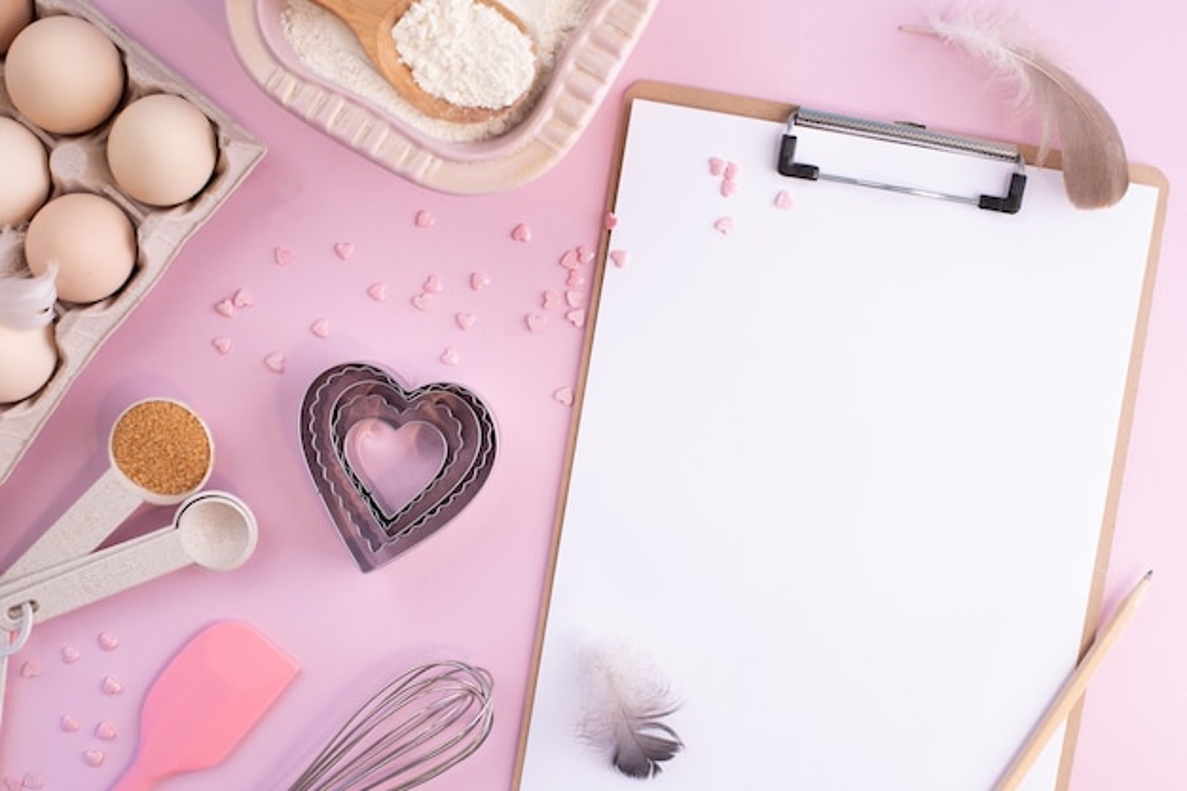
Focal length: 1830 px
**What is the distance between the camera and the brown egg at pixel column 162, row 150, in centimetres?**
68.7 centimetres

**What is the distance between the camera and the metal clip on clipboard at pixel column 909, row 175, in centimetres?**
73.4 centimetres

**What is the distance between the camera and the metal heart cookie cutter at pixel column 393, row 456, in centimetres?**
75.2 centimetres

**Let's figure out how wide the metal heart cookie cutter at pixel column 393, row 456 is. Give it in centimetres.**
7.9 centimetres

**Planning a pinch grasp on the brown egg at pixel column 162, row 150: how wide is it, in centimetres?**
4.2 centimetres

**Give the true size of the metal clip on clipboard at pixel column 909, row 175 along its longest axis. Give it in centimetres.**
9.7 centimetres

